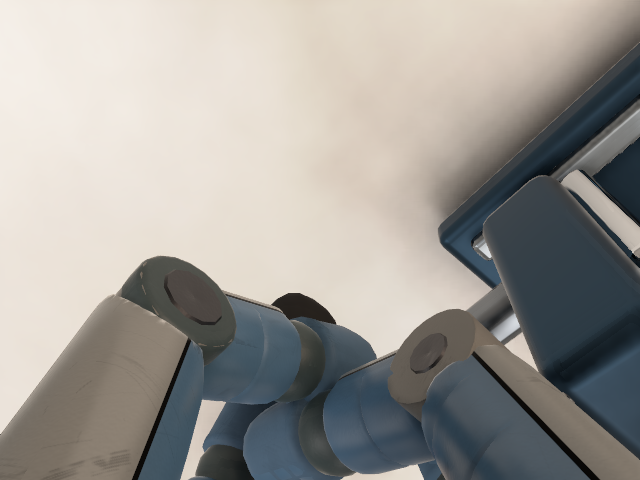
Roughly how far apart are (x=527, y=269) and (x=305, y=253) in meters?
0.14

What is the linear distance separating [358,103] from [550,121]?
83mm

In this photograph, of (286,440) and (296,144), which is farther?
(296,144)

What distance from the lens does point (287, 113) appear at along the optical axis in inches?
9.20

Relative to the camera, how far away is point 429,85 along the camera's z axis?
222 millimetres

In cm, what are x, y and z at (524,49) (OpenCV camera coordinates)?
(8.4, -7.8, 21.2)

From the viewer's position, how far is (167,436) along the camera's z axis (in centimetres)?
6.6

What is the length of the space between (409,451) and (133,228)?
212 mm

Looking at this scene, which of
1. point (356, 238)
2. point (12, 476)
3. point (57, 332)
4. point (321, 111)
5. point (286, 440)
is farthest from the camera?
point (57, 332)

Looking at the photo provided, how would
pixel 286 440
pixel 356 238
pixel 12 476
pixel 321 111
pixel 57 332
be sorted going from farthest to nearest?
1. pixel 57 332
2. pixel 356 238
3. pixel 321 111
4. pixel 286 440
5. pixel 12 476

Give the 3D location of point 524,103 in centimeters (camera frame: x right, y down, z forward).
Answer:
(8.8, -5.9, 22.1)

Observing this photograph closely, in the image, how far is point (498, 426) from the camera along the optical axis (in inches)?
2.67

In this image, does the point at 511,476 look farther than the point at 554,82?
No

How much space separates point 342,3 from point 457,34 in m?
0.05

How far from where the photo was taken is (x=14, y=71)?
23.8 cm

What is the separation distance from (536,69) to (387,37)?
2.50 inches

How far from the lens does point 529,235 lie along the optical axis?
14.9 cm

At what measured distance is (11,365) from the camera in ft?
1.06

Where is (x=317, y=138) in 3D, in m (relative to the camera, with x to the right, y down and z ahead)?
(-0.001, -0.047, 0.237)

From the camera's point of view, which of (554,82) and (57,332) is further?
(57,332)

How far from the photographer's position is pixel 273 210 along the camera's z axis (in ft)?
0.84

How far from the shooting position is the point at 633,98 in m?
0.19

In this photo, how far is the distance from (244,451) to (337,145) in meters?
0.15
